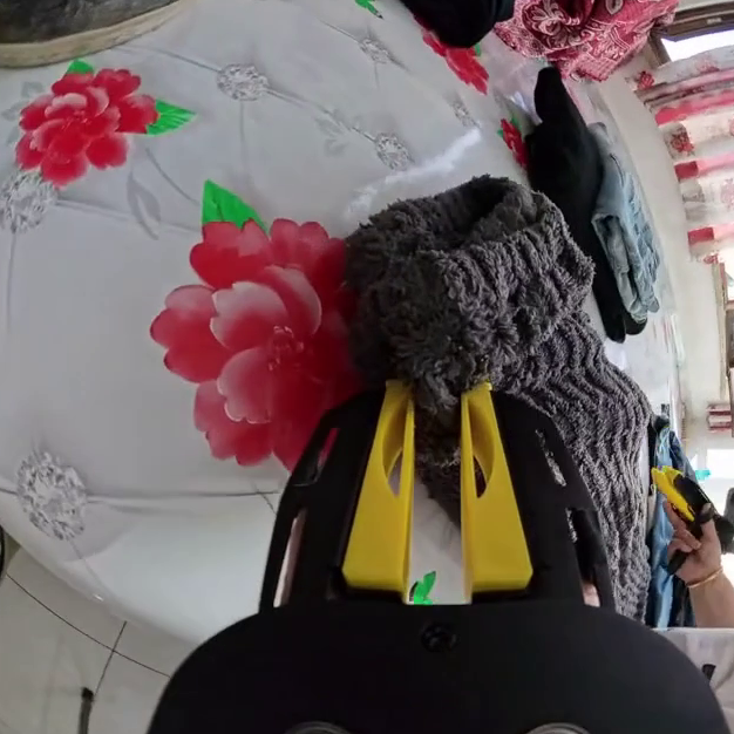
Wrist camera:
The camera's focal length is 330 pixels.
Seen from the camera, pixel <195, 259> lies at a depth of 13.6 cm.
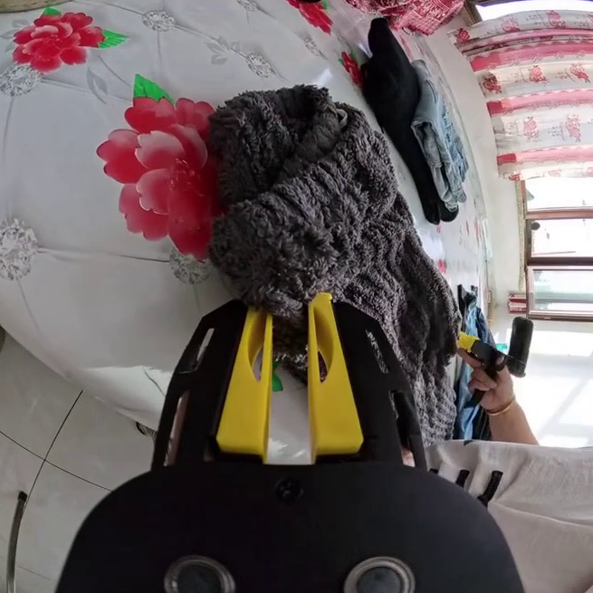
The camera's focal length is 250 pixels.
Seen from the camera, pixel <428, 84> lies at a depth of 36.1 cm.
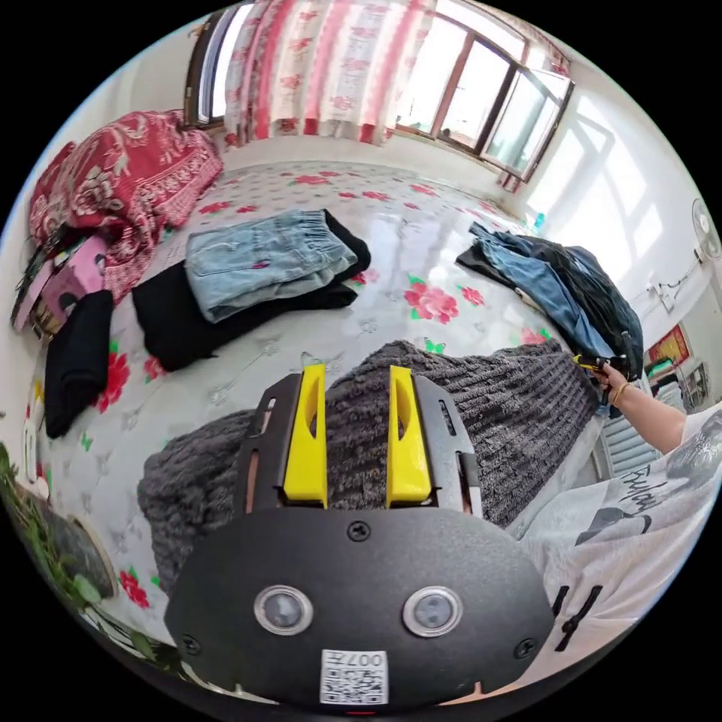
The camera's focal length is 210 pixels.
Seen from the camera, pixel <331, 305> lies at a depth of 38.6 cm.
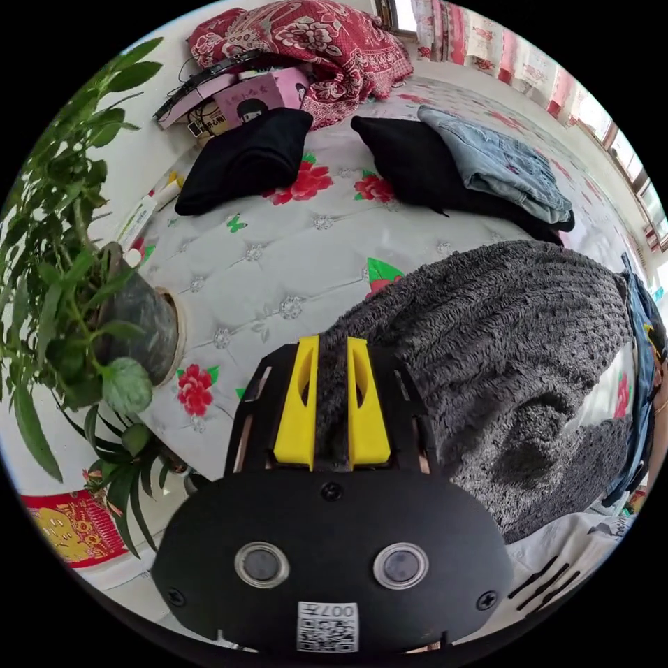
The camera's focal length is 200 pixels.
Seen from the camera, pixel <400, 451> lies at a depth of 6.0 cm.
